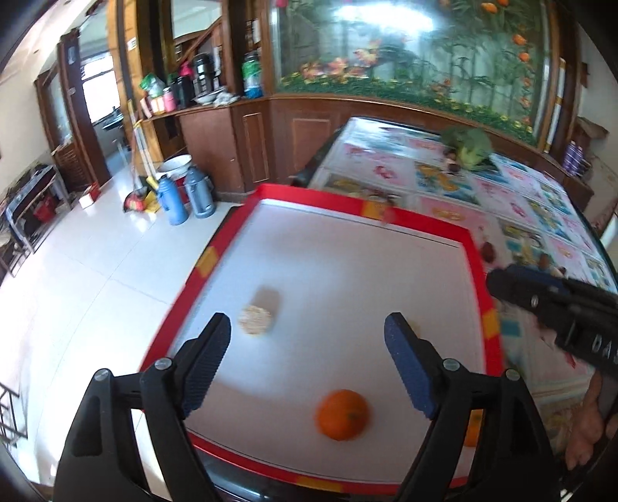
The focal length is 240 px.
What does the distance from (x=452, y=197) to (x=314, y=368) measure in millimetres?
333

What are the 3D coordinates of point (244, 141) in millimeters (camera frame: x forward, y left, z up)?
(1269, 369, 674)

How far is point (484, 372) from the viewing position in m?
0.134

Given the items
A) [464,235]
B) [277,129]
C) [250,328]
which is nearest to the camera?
[250,328]

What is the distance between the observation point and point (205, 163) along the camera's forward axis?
140.4 centimetres

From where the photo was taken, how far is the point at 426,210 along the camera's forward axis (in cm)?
29.7

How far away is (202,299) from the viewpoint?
18.3cm

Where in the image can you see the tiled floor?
(96, 270)

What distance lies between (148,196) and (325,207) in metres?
1.997

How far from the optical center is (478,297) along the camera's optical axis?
182 millimetres

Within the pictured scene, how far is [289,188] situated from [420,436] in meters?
0.264

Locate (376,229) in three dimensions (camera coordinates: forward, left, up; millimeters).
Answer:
(249, -76, 26)

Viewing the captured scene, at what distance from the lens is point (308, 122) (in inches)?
47.40

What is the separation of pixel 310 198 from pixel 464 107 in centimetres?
132.9

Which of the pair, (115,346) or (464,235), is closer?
(464,235)

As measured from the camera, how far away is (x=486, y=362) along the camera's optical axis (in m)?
0.138

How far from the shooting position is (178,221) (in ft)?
4.756

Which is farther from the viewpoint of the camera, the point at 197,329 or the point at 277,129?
the point at 277,129
